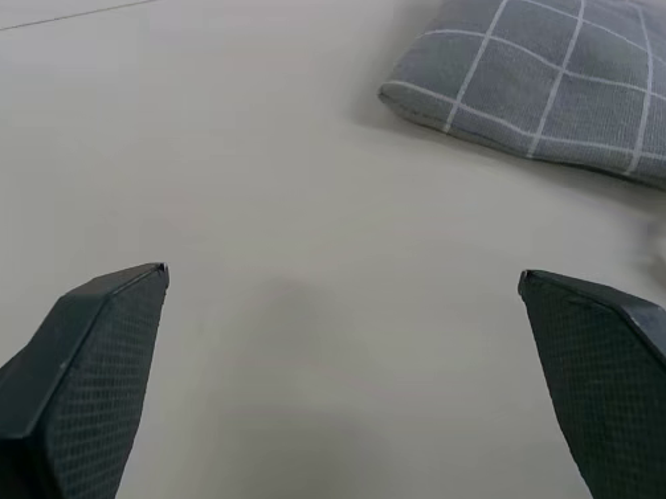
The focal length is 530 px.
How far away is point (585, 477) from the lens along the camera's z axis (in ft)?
0.26

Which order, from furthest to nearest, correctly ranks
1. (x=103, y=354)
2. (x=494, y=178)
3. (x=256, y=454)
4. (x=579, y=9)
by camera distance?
(x=579, y=9)
(x=494, y=178)
(x=256, y=454)
(x=103, y=354)

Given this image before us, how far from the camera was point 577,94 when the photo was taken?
20.9cm

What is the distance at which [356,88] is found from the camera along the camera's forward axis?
0.763ft

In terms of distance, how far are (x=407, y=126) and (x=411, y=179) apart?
0.121 feet

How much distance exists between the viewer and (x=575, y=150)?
0.20 m

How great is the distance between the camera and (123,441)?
7.5 cm

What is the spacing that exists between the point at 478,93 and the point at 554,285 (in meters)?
0.13

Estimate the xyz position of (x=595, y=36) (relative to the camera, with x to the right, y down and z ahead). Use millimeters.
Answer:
(115, -94, 233)

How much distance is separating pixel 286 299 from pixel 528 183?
0.11 m

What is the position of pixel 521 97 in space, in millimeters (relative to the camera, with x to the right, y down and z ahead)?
(73, -59, 206)

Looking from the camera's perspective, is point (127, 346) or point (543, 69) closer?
point (127, 346)

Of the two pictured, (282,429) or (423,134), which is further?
(423,134)

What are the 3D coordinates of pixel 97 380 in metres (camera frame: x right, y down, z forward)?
(-0.031, 0.017, 0.066)

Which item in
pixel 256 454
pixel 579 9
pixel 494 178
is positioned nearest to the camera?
pixel 256 454

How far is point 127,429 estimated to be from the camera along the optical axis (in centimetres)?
7.6

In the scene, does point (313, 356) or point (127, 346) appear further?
point (313, 356)

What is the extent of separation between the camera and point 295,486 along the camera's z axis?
9.5 cm

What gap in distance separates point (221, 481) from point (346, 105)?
0.17 m

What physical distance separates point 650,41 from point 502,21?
0.08 metres

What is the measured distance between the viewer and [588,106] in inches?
8.10

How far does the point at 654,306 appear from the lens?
0.07 m

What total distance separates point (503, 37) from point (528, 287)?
0.522ft
